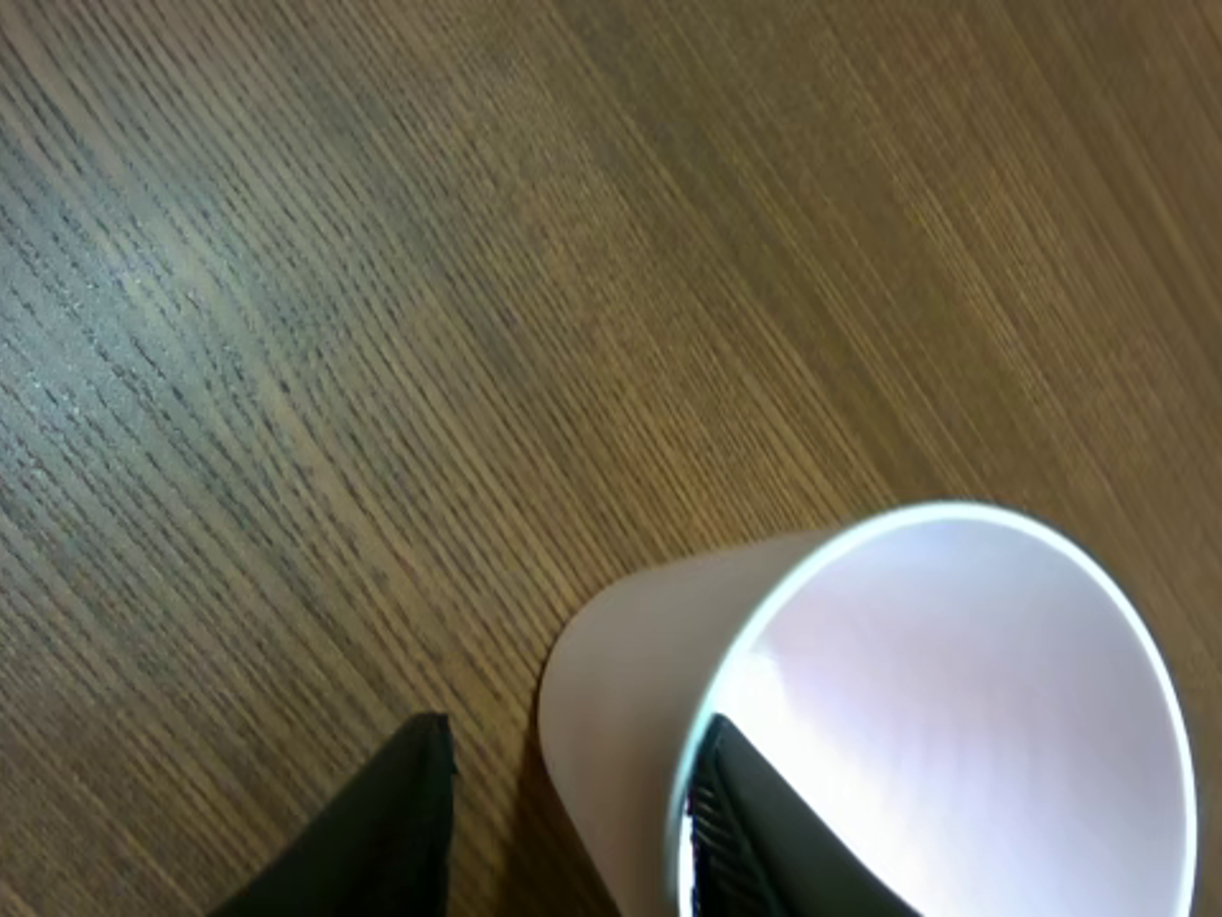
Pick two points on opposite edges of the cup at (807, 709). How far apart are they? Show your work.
Real size ≈ 10.0 cm
Edges: (540, 709), (1177, 709)
Size in the image = 1177 - 540 = 637 px
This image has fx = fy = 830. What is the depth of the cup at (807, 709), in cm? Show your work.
Distance from the camera = focal length × real size / size in the image = 830 × 10.0 / 637 = 13.0 cm
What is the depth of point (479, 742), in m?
0.16
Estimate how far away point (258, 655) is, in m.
0.15
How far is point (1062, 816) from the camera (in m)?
0.13
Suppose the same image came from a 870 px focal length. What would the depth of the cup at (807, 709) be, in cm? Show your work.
Distance from the camera = focal length × real size / size in the image = 870 × 10.0 / 637 = 13.7 cm
